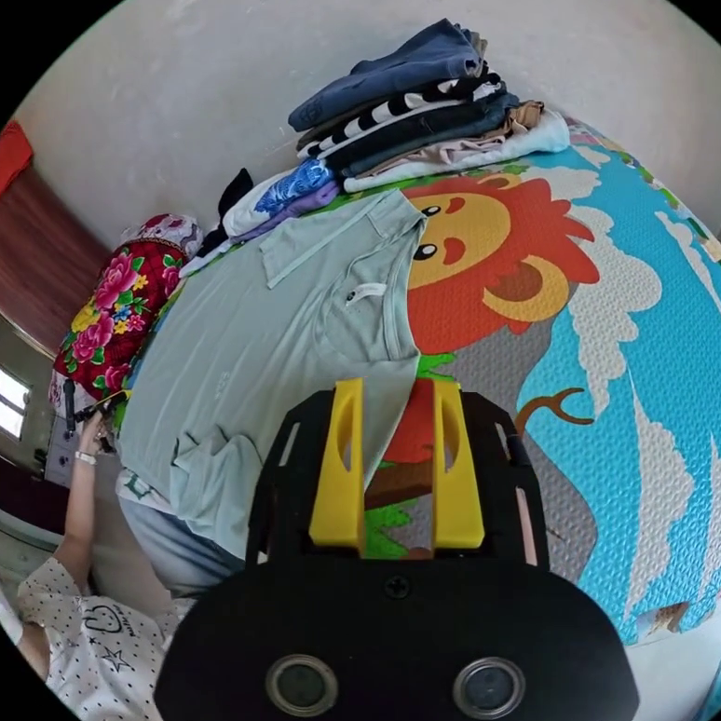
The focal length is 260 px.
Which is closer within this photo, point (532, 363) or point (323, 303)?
point (532, 363)

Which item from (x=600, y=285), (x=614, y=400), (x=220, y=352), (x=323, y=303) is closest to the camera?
(x=614, y=400)

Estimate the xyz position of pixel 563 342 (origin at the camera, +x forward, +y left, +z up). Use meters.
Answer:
(0.199, -0.188, 0.021)

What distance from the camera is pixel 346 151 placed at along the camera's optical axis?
54.7cm

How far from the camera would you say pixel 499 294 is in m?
0.260

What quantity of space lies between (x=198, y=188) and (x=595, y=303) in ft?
5.418

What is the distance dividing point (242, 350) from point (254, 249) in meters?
0.450

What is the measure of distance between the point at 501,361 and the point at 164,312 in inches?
52.33

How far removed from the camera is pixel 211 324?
61.7cm

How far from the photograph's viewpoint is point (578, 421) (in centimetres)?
16.2

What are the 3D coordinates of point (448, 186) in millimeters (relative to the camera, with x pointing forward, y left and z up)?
(454, -167, 359)

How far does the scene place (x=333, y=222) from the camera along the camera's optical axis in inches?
21.92

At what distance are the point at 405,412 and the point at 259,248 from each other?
0.711 metres

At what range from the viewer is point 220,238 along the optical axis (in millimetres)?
964

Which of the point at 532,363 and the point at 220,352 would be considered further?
the point at 220,352

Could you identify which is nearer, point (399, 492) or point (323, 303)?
point (399, 492)

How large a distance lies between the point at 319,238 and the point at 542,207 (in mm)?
438

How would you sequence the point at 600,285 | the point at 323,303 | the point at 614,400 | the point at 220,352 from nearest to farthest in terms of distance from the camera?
the point at 614,400, the point at 600,285, the point at 323,303, the point at 220,352

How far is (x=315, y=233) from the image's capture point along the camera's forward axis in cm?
57.1

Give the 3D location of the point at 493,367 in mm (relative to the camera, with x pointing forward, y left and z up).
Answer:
(224, -123, -5)

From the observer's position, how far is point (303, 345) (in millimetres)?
374

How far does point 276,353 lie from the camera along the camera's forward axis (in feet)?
1.311

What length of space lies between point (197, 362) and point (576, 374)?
2.244ft
